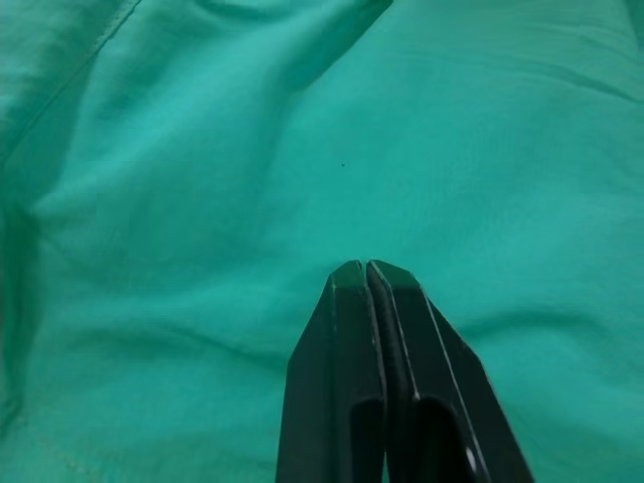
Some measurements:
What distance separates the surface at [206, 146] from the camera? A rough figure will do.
10 cm
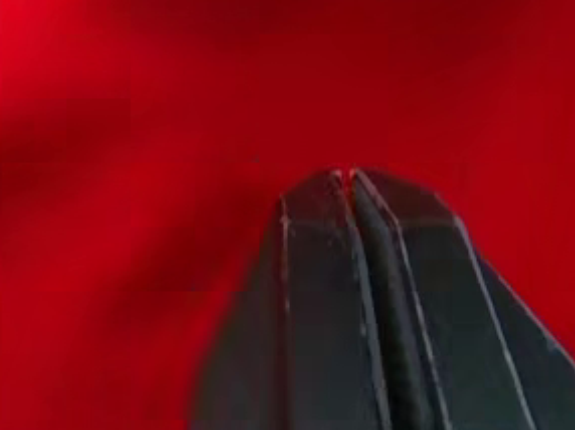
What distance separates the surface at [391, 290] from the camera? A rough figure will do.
7 cm
